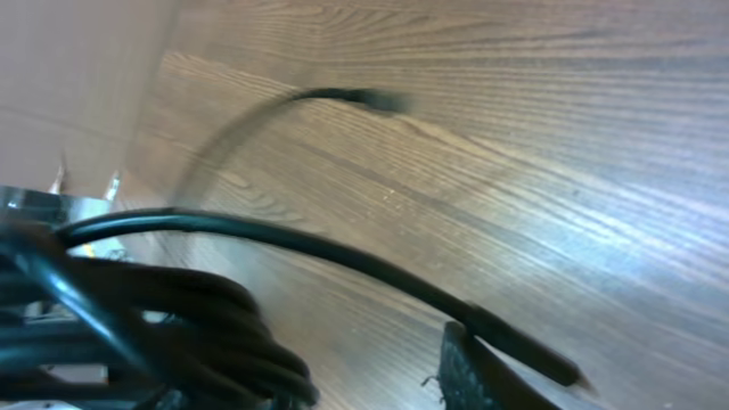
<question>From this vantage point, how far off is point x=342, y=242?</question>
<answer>45.0cm</answer>
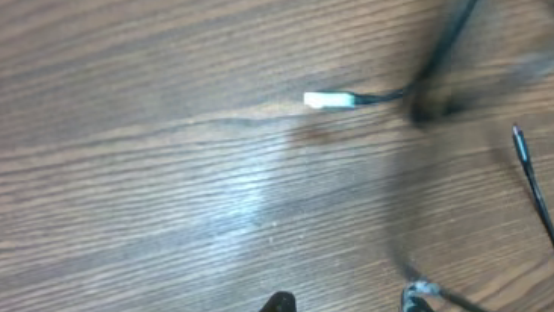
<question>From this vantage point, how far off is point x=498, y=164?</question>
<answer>36.6cm</answer>
